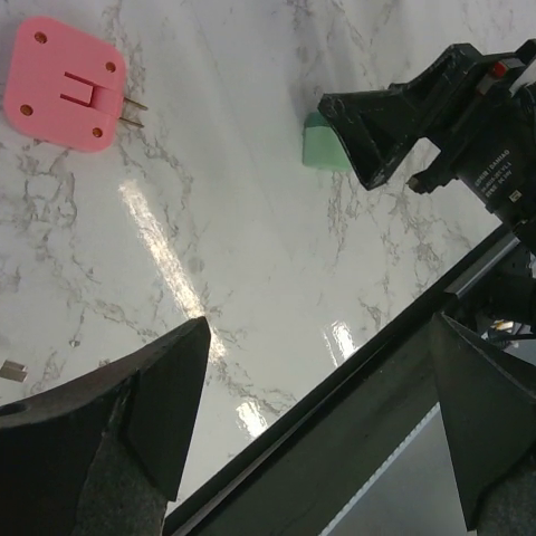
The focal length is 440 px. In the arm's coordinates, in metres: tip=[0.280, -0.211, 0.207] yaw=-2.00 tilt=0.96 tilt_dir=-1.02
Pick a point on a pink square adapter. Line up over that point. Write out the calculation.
Pink square adapter: pixel (64, 99)
Going straight down, the gripper lands at: (144, 267)
Error right in the image: about -0.045 m
Error up in the image: about 0.101 m
Image right, in the arm's axes = (cos(yaw), sin(yaw)) = (cos(-2.00), sin(-2.00)) = (-0.416, -0.909)
Image up, in the arm's axes = (-sin(yaw), cos(yaw)) = (0.909, -0.416)
Move = error right * image right + error up * image up = -0.045 * (-0.416, -0.909) + 0.101 * (0.909, -0.416) = (0.111, -0.001) m
New position = tip + move = (0.280, -0.211) + (0.111, -0.001) = (0.391, -0.212) m
Length of the move = sqrt(0.111^2 + (-0.001)^2) = 0.111 m
Already lined up (within 0.02 m)? 0.111 >= 0.02, so no
